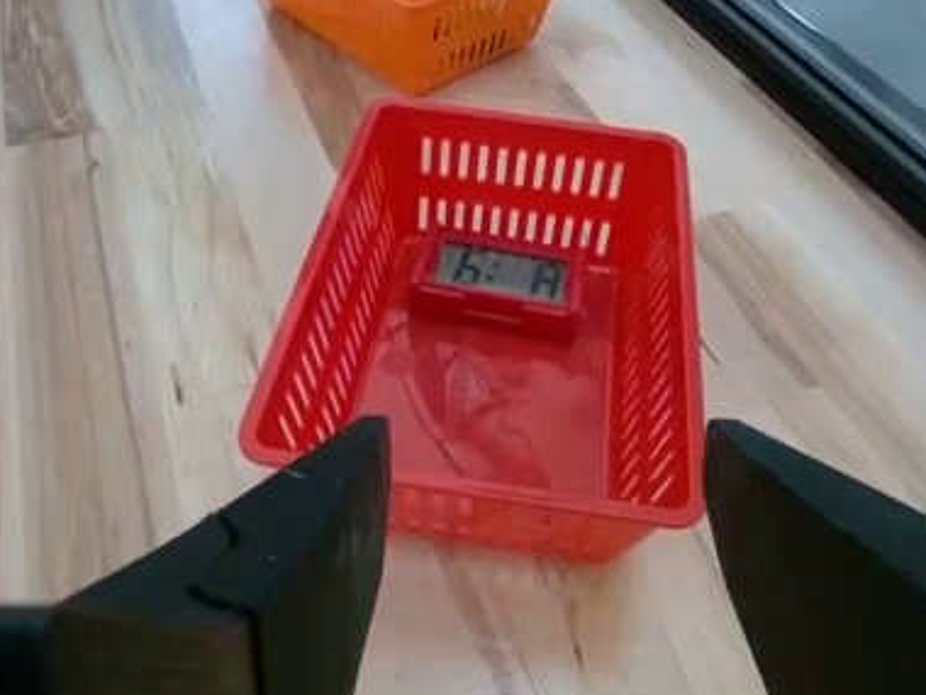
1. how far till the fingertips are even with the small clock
7.0 in
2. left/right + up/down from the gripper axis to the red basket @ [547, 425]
right by 0.5 in; down by 2.8 in
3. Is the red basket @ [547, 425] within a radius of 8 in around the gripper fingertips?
yes
